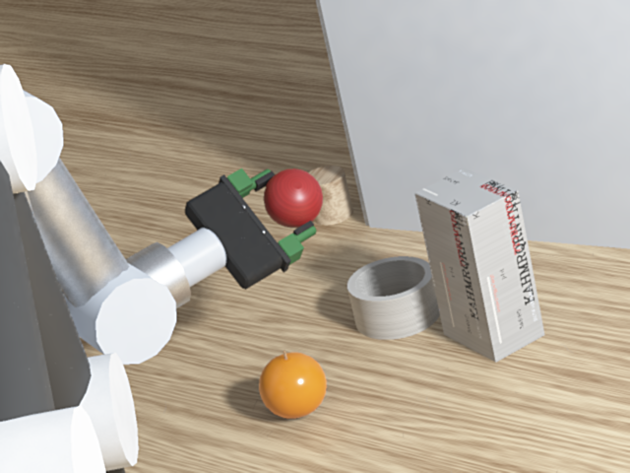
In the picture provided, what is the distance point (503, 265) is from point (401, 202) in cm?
33.1

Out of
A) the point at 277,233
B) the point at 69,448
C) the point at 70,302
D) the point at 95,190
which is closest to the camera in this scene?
the point at 69,448

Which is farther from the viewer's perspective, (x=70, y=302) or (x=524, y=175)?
(x=524, y=175)

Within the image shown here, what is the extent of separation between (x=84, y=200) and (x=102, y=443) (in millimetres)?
269

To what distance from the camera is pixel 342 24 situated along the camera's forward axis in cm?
247.9

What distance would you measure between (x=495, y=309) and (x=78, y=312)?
420 millimetres

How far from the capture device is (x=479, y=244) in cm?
223.0

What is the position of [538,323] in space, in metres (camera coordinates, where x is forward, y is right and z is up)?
(2.305, 0.230, -0.090)

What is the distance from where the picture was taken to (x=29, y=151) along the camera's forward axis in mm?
1853

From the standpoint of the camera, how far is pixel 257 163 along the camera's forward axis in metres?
2.826

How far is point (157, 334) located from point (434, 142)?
454 millimetres

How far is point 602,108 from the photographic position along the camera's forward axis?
2.363 meters

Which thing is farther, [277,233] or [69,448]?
[277,233]

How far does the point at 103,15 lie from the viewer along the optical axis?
3.401 metres

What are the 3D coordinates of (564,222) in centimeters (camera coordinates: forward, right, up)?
(246.4, 27.4, 1.6)

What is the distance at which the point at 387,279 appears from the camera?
7.983 ft

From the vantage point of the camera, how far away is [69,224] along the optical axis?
7.026ft
